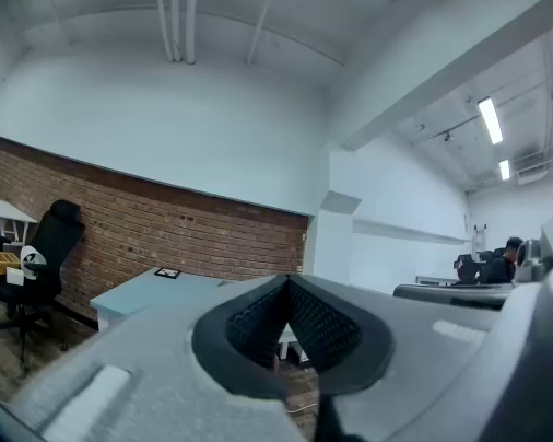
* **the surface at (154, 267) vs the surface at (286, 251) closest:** the surface at (154, 267)
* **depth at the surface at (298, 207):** 1.50 m
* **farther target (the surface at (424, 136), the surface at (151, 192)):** the surface at (424, 136)
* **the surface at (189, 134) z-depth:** 1.24 m
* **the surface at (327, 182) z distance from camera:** 1.41 m
